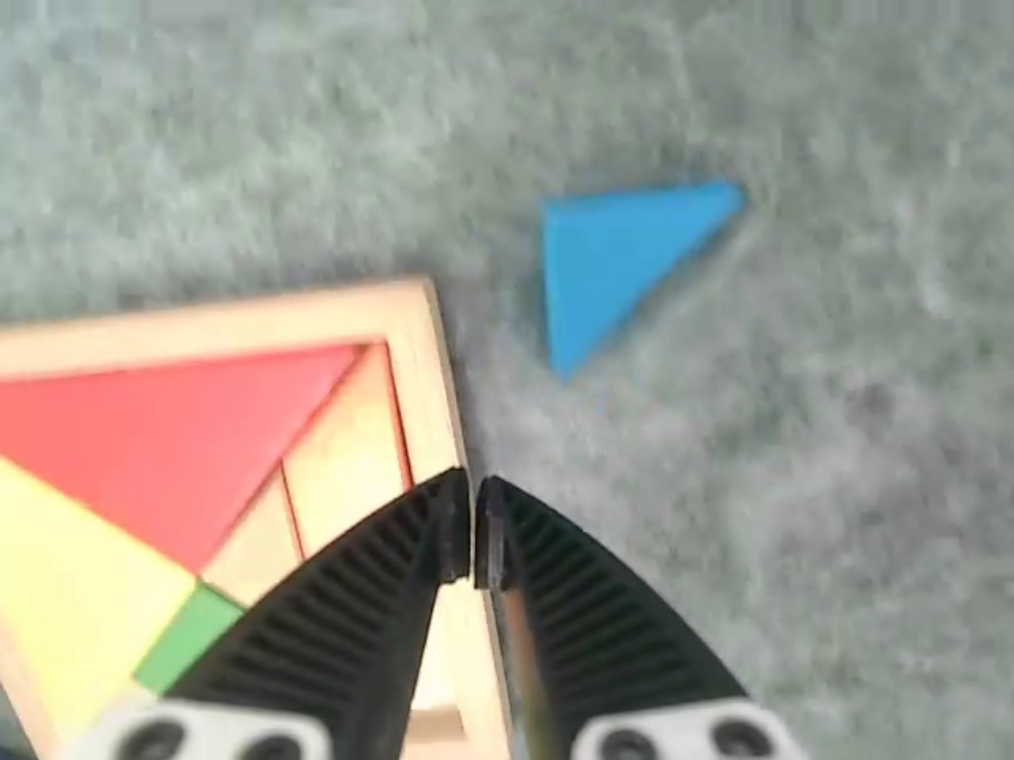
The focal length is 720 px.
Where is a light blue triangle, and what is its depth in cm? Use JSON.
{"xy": [617, 263], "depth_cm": 13.9}
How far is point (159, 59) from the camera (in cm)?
14.3
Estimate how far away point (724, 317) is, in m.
0.145
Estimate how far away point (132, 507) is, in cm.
17.1
